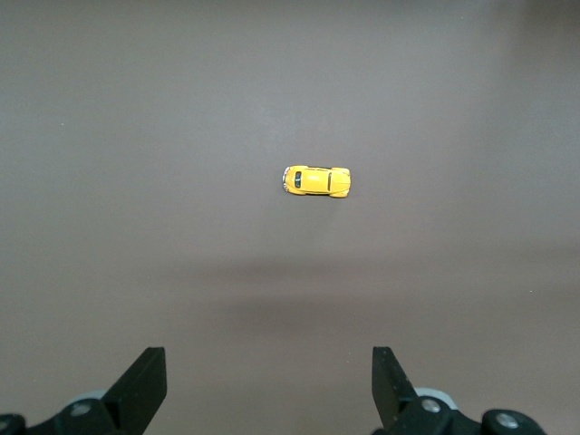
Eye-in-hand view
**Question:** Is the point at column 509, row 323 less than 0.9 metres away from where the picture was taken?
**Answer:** Yes.

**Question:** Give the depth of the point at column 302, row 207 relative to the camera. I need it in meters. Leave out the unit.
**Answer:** 0.592

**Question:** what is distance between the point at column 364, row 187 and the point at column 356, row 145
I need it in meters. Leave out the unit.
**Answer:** 0.071

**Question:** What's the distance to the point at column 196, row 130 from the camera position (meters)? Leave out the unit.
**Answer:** 0.569

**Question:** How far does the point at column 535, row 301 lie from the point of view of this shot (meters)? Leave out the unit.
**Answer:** 0.628

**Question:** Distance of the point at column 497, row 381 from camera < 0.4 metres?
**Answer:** No.

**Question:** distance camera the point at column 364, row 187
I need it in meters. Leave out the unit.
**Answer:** 0.592

